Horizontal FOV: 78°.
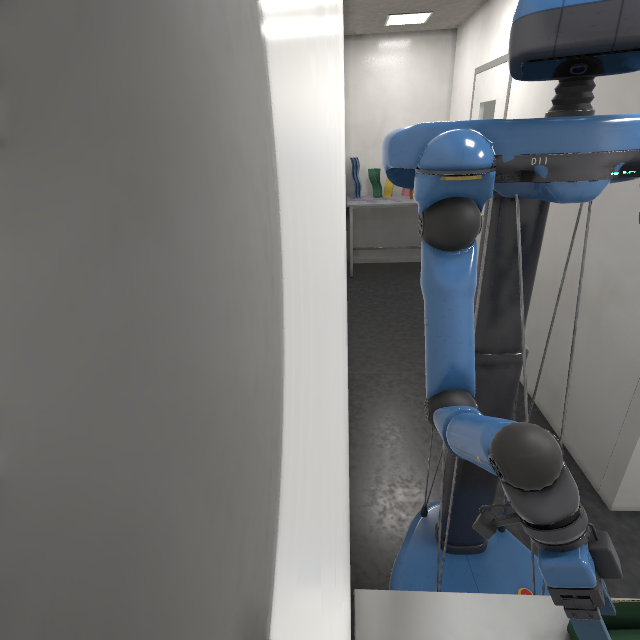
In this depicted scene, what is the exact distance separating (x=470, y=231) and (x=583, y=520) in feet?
1.558

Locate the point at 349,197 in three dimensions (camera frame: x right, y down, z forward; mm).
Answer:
(365, -1515, 4909)

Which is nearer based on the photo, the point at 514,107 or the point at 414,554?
the point at 414,554

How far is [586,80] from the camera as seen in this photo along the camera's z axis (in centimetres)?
68.2

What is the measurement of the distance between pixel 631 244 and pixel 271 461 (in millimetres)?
1861

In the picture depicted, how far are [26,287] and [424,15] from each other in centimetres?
456.1

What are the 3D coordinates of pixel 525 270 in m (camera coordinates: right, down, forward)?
(0.497, -0.120, 0.961)

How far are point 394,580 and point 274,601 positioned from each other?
159.5 centimetres

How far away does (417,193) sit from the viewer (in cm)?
72.5

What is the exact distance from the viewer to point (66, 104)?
5.81 inches

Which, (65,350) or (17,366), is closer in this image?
(17,366)

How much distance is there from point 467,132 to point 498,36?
3.261 meters

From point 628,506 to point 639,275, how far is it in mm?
1057

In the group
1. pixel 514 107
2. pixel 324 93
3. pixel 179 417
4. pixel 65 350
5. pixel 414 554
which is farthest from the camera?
pixel 514 107

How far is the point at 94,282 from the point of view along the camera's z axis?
0.533ft

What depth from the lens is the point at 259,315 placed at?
1.529 feet

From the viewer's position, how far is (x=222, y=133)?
33.5cm

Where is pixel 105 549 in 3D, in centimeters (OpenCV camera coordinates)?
(-9.1, 9.7, 16.8)

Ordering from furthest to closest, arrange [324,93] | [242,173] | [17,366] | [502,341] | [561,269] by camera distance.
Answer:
[561,269]
[502,341]
[242,173]
[17,366]
[324,93]

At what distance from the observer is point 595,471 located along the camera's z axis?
6.356 ft

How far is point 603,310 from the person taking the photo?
1861mm

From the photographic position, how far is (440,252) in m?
0.749

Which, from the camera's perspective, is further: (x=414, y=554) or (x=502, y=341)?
(x=414, y=554)
